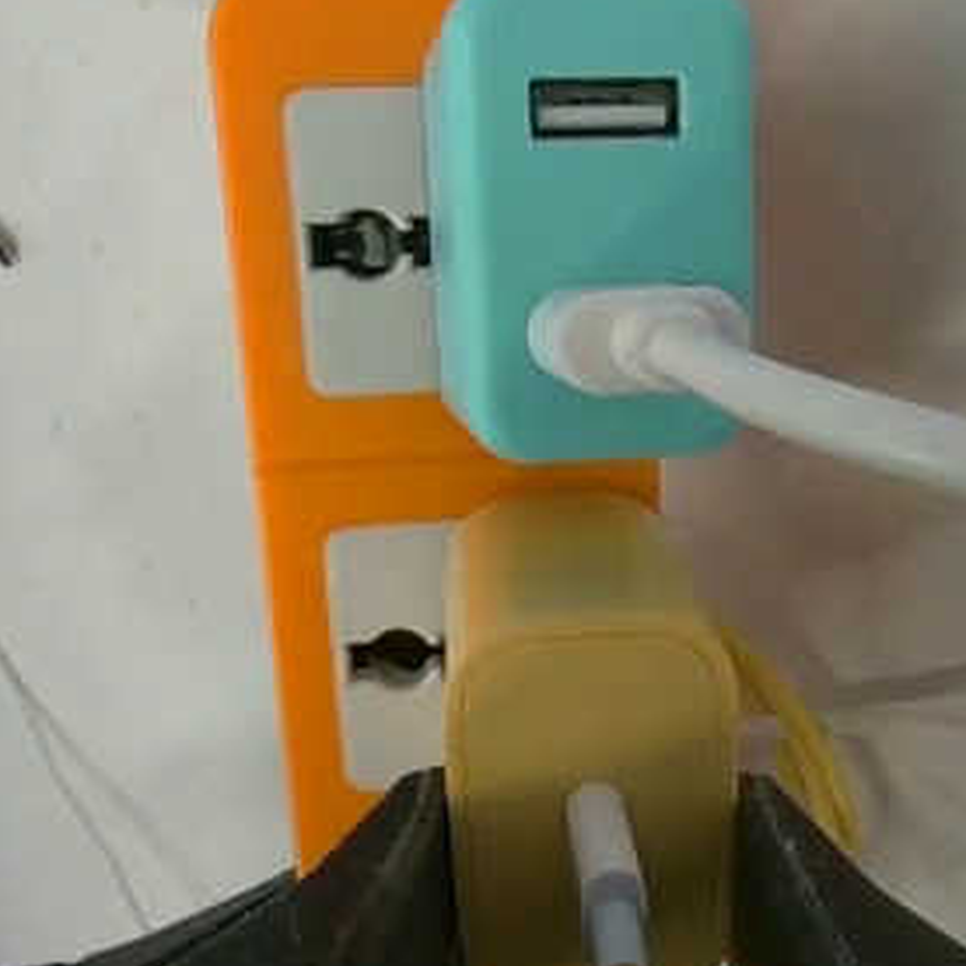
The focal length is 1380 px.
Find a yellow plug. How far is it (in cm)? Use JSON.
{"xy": [593, 677], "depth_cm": 12.9}
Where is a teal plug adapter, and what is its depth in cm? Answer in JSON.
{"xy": [586, 85], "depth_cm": 11.7}
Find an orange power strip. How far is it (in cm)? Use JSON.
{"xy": [306, 22], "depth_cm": 14.7}
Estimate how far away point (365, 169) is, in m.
0.15
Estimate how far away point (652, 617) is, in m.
0.13
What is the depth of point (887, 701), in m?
0.20
